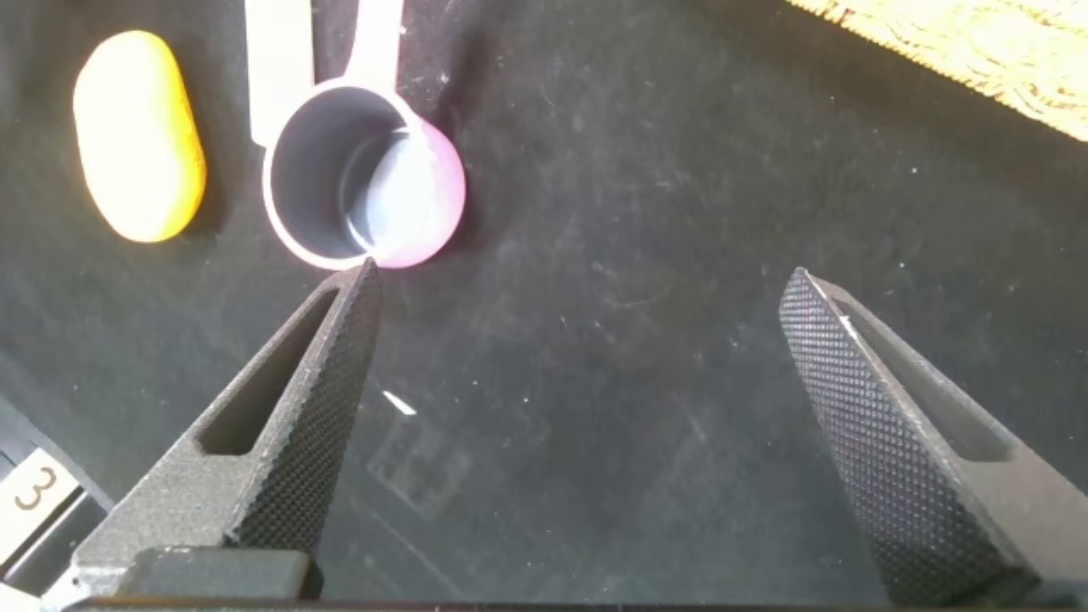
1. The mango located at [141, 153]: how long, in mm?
119 millimetres
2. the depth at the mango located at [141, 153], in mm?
312 millimetres
